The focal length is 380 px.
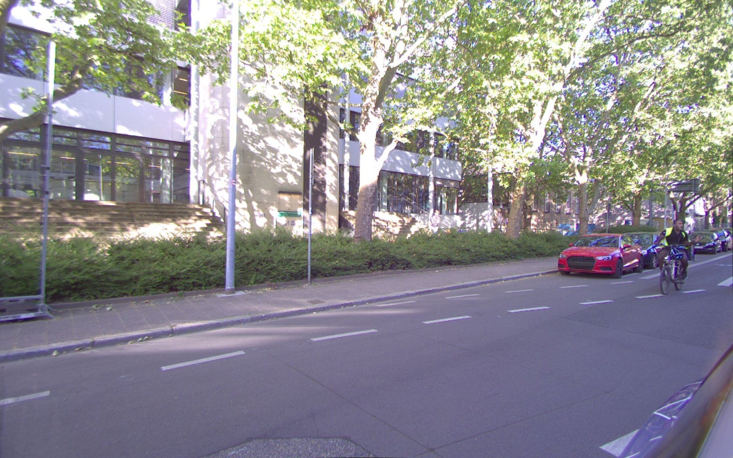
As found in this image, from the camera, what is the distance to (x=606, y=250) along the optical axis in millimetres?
12131

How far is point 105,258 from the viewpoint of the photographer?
720cm

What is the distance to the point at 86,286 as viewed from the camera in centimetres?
665

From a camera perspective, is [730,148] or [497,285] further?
[730,148]

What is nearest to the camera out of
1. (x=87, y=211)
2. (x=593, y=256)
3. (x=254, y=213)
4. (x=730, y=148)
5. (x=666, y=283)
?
(x=666, y=283)

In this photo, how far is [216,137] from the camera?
54.3 ft

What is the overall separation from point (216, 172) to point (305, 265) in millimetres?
9184

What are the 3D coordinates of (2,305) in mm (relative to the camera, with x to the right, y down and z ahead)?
(-5176, 1125, 5466)

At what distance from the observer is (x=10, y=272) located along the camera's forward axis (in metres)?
6.00

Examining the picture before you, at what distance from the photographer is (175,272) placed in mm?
7623

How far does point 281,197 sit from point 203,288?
10279 millimetres

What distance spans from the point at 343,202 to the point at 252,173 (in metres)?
5.92

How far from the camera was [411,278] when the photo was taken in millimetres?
10464

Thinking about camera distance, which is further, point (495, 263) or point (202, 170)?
point (202, 170)

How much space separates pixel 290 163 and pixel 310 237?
764 cm

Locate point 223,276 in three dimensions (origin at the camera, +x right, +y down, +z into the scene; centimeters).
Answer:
(-299, 109, 823)

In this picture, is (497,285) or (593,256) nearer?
(497,285)

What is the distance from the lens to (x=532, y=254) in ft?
55.2

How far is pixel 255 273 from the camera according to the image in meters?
8.68

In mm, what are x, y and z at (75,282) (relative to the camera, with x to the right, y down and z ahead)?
(-4969, 970, 6583)

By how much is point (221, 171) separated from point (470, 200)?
3366 cm

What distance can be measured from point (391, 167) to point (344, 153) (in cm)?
830

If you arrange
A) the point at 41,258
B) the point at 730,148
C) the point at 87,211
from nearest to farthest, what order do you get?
the point at 41,258
the point at 87,211
the point at 730,148
